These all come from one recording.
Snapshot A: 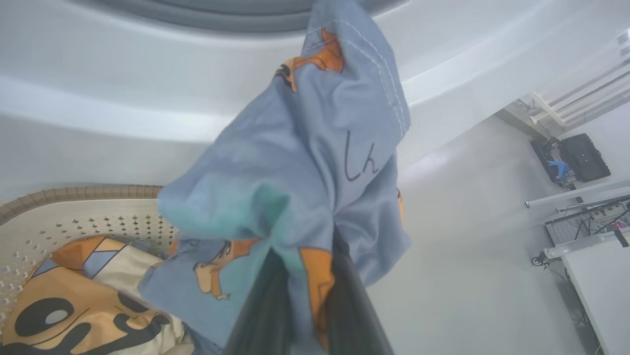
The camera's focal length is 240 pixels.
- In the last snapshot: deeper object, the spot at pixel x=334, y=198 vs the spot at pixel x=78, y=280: the spot at pixel x=78, y=280
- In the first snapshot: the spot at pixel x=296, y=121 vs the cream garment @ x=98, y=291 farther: the cream garment @ x=98, y=291
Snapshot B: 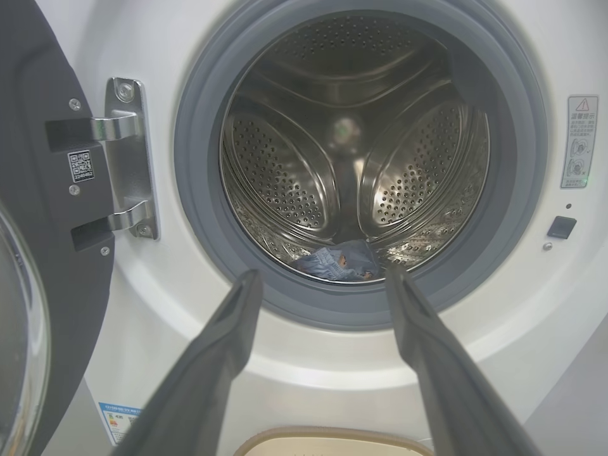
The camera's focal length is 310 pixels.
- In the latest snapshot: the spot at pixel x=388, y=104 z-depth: 572 mm
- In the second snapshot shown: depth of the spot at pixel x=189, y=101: 259 mm
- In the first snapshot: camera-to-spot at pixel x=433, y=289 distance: 601 mm
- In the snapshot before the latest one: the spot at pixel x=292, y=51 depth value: 154 mm
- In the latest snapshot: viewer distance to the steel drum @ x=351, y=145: 611 mm
